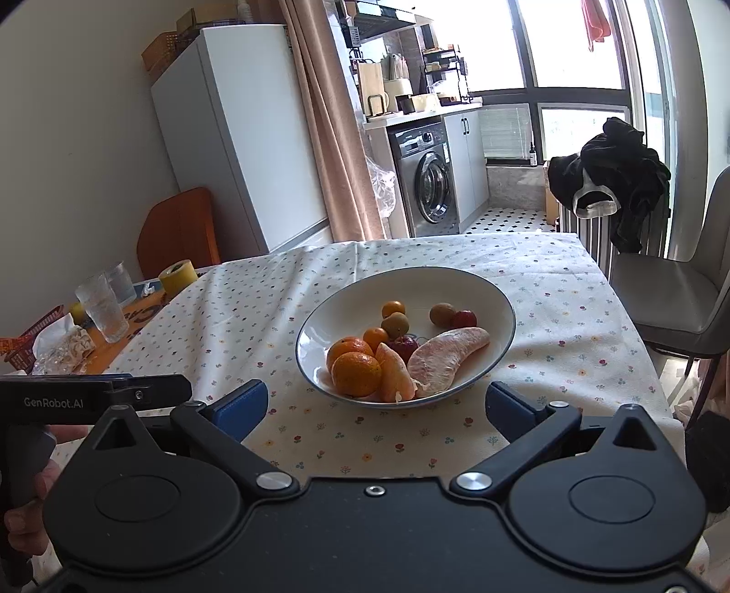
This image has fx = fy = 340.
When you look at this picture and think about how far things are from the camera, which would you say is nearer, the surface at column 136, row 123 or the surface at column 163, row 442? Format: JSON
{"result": "surface at column 163, row 442"}

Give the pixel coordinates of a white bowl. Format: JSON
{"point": [456, 283]}

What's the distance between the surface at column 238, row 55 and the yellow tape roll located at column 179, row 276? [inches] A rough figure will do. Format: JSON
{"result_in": 33}

